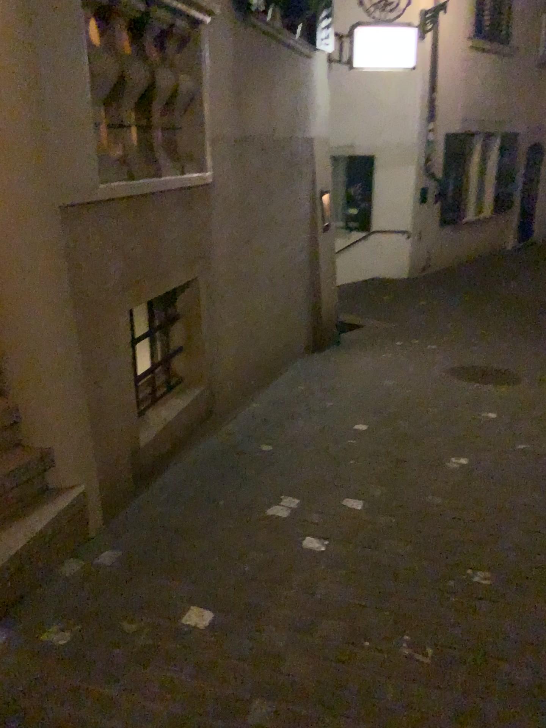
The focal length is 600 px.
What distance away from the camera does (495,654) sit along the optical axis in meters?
2.02

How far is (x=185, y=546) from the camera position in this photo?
255 centimetres

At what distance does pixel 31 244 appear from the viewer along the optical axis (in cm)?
214

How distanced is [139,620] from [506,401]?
3759 millimetres

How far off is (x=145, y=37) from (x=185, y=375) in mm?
1852

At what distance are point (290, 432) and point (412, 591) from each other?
5.82 feet

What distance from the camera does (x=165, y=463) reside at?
11.0ft

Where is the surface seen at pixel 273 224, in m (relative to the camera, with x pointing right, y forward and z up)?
(0.01, 4.95, 1.08)

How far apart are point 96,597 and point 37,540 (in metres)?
0.30

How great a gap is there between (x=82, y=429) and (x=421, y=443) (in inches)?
91.3

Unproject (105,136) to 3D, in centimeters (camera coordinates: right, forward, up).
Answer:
(-72, 261, 95)

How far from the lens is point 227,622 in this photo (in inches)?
81.9

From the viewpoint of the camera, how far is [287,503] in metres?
3.01

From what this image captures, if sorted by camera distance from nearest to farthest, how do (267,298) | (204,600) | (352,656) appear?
1. (352,656)
2. (204,600)
3. (267,298)

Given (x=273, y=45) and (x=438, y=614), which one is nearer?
(x=438, y=614)

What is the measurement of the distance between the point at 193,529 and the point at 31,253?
53.8 inches

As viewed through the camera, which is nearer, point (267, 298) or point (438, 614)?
point (438, 614)

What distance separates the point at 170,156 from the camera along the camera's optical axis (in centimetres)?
323

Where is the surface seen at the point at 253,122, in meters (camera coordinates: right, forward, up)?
(-0.13, 4.31, 1.67)

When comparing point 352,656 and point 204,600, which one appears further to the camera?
point 204,600

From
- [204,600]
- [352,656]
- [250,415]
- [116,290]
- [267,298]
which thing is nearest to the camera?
[352,656]

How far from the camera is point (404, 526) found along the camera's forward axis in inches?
112

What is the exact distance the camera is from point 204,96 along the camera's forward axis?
3461 millimetres
